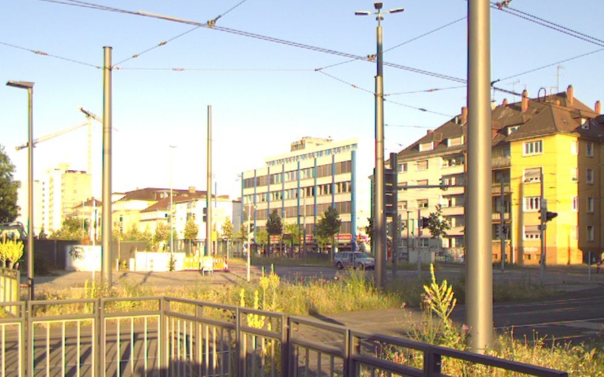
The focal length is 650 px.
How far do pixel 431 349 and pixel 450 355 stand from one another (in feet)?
1.59

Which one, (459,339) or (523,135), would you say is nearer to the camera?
(459,339)

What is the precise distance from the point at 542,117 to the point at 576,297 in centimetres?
6597

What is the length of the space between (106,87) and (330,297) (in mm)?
7931

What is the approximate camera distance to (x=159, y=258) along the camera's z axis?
49412 mm

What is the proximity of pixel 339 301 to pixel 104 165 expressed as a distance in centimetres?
686

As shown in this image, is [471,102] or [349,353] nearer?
[471,102]

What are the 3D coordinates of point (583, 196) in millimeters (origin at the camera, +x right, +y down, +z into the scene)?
(33689, 1059, 81418)

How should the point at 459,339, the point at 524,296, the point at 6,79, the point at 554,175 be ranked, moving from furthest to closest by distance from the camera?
the point at 554,175 > the point at 524,296 > the point at 6,79 > the point at 459,339

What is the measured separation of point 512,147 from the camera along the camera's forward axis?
8270 centimetres

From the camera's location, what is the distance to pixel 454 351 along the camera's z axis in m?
6.80

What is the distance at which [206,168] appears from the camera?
42073 millimetres

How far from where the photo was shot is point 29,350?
871cm

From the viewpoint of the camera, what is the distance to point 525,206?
80.8m

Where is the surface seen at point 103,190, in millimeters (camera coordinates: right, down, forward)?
(-5113, 56, 16280)

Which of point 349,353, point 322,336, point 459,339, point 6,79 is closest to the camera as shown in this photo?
point 459,339

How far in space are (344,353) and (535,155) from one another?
7623 centimetres

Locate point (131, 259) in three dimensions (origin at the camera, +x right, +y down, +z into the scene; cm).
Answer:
(-1309, 522, 4829)

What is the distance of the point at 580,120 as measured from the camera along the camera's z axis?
8320 centimetres

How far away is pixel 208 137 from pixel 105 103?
25919 millimetres

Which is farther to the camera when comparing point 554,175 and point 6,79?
point 554,175

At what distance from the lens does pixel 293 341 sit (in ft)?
32.9

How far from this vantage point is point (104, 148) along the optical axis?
16.4m
